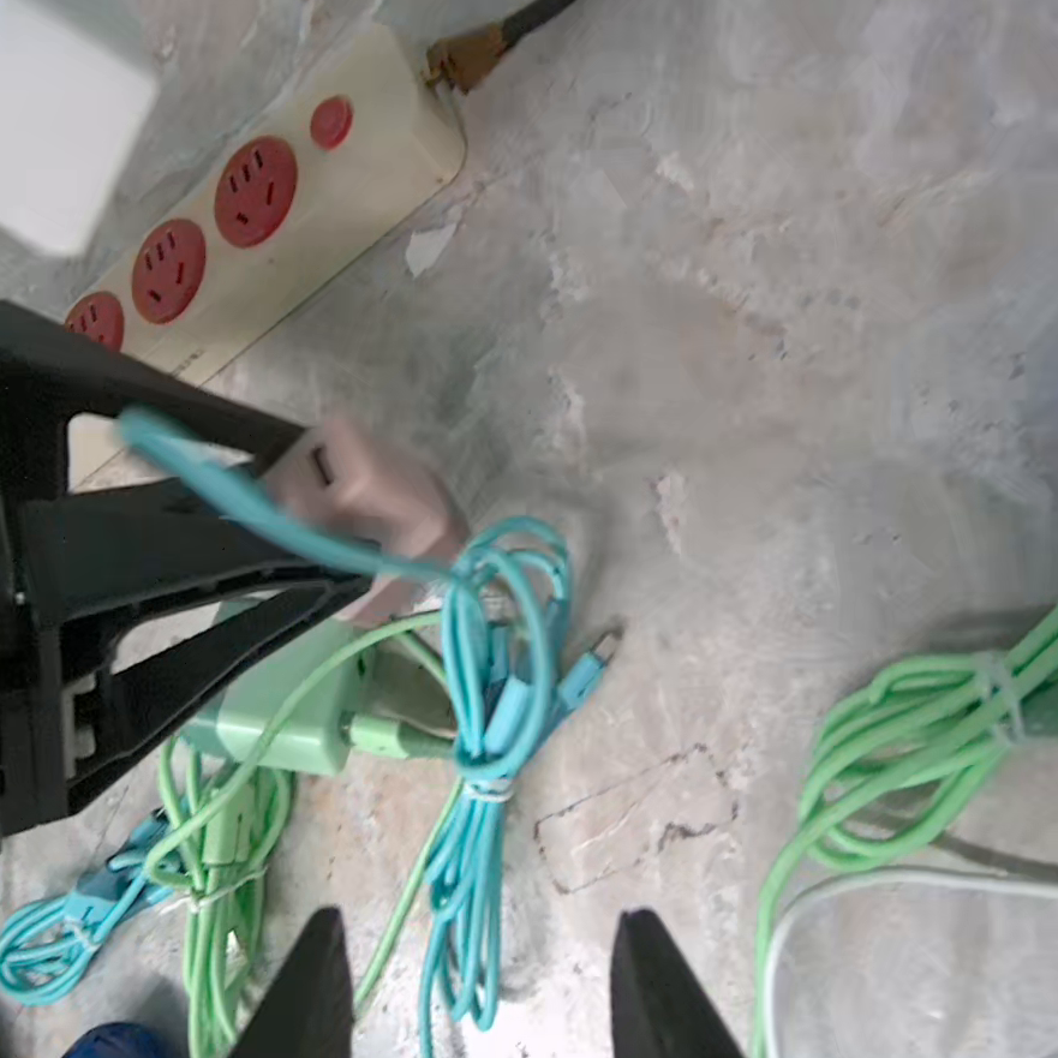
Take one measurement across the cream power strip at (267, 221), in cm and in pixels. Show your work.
Real span ≈ 5.2 cm
Opposite edges: (219, 165), (321, 284)
Span in the image = √((321 - 219)² + (284 - 165)²) = 157 px
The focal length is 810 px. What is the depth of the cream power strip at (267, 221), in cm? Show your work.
Depth = focal length · real span / span in the image = 810 · 5.2 / 157 = 26.8 cm
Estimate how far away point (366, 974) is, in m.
0.24
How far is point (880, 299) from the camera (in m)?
0.20
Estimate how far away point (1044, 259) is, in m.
0.19
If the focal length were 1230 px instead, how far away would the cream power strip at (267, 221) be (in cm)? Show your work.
Depth = focal length · real span / span in the image = 1230 · 5.2 / 157 = 40.7 cm
